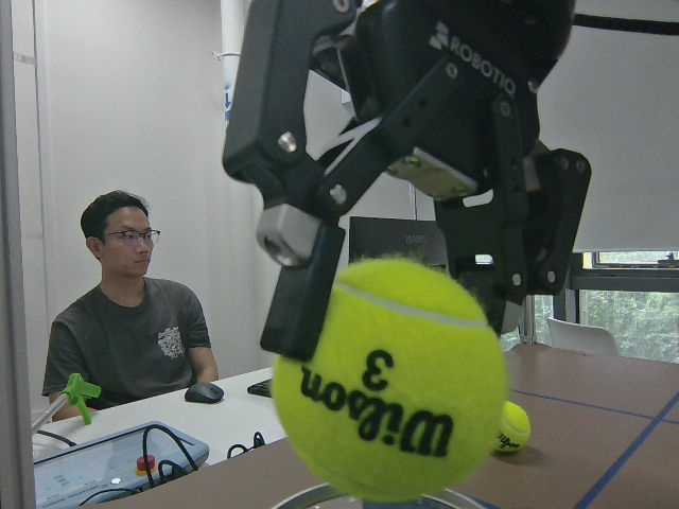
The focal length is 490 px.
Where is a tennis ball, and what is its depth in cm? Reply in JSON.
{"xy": [389, 414], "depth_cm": 12.7}
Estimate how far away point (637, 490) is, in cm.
56.2
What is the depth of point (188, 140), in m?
2.758
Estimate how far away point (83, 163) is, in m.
2.366
